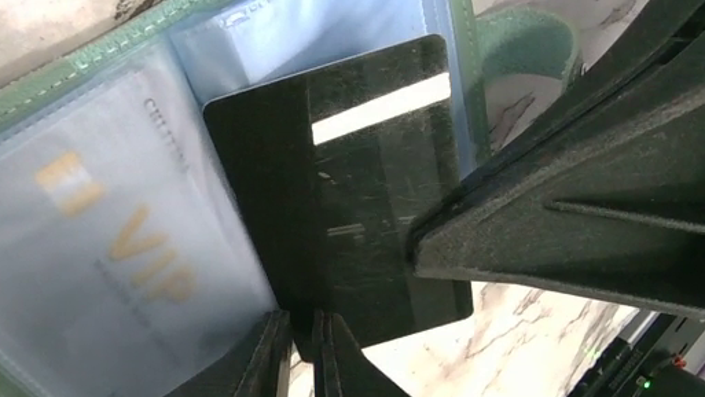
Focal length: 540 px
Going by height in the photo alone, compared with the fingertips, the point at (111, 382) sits lower.
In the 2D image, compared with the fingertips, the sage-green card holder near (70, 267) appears higher.
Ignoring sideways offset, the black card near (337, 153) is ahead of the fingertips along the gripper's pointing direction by 1.7 cm.
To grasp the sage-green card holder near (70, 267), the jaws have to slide left.
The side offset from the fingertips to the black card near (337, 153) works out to 1.0 cm to the right.
